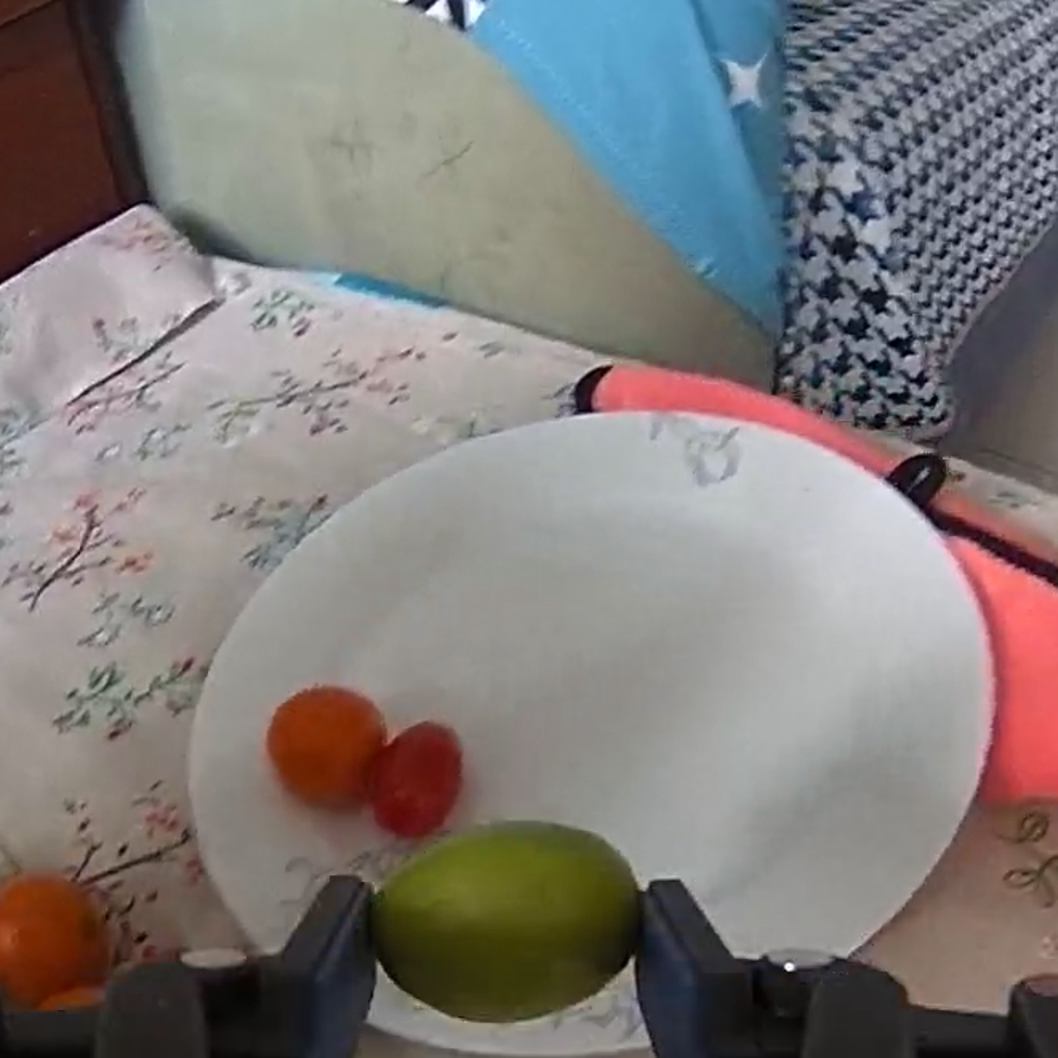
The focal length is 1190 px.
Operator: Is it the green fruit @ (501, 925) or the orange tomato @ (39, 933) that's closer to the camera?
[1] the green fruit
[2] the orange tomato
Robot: [1]
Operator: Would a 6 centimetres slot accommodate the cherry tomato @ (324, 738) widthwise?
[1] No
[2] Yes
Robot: [2]
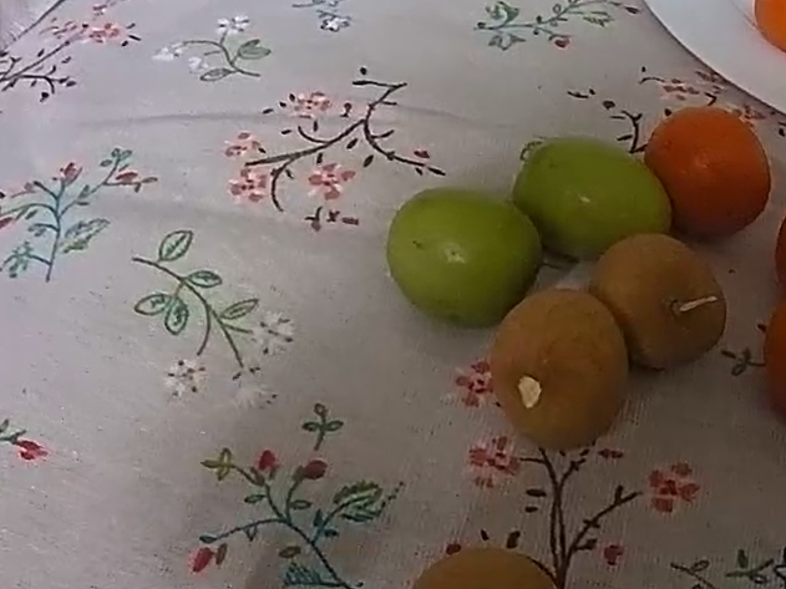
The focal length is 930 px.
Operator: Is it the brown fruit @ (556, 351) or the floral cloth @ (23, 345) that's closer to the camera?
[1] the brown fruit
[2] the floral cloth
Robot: [1]
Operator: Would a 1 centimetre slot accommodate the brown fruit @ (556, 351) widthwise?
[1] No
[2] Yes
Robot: [1]
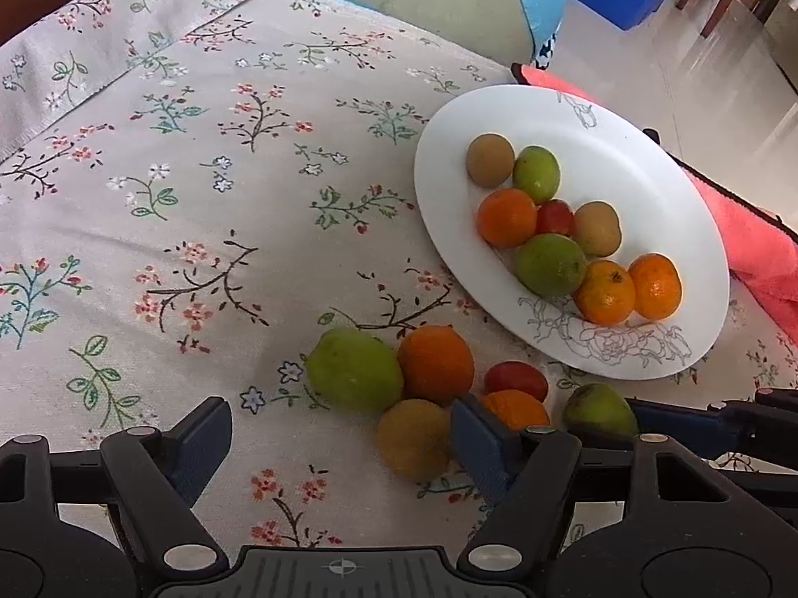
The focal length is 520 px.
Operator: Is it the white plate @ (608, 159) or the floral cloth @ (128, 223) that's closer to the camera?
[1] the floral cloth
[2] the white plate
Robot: [1]
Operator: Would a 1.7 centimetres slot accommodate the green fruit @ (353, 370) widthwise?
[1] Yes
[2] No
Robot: [2]
